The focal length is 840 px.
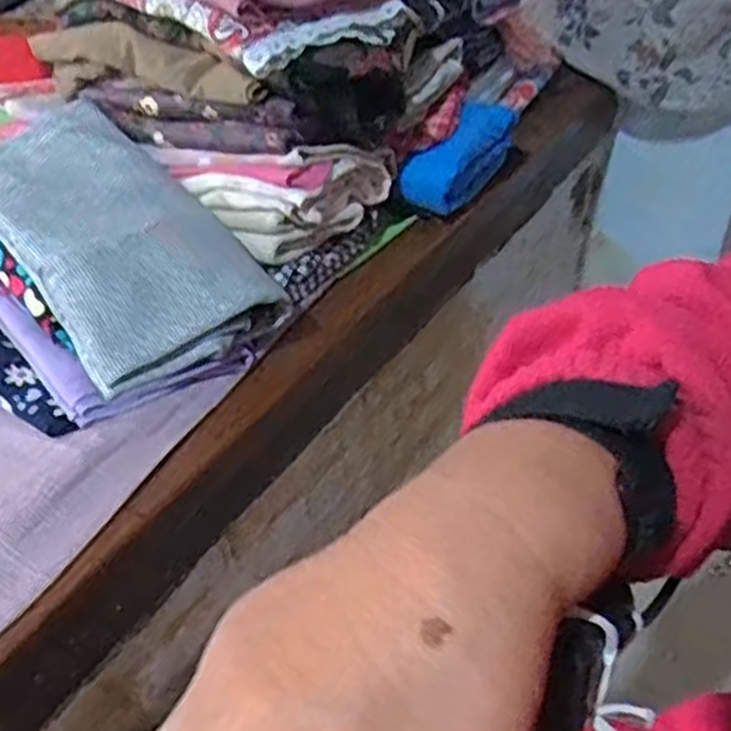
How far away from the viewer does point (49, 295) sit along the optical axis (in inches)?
24.35

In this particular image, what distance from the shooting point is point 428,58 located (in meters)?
0.881

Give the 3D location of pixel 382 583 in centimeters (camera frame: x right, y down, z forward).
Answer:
(0.4, 5.8, 22.0)

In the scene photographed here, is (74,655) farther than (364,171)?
No

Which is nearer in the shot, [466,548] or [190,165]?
[466,548]

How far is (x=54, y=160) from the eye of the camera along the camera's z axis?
2.368 feet

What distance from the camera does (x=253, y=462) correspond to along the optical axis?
69.0 cm

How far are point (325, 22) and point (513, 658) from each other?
635mm

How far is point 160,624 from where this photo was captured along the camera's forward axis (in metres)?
0.718

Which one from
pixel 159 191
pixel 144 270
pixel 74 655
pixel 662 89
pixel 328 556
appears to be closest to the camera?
pixel 328 556

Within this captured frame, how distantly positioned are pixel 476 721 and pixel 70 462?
0.425 m

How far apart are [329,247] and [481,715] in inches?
23.10

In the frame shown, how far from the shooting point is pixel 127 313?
0.601 metres

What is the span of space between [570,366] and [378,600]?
0.112 m

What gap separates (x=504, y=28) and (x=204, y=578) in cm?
80.0

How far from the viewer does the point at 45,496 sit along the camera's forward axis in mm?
532

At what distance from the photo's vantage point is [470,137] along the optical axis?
0.893 meters

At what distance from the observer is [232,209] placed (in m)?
0.705

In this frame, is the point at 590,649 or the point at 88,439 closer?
the point at 590,649

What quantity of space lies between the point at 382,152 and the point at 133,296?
0.315m

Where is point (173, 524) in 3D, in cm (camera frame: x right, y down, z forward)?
(-14.5, 12.0, 62.9)

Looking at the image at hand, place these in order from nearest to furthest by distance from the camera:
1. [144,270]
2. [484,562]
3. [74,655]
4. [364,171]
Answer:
[484,562]
[74,655]
[144,270]
[364,171]

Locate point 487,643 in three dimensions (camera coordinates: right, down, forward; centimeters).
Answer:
(3.0, 7.0, 20.8)
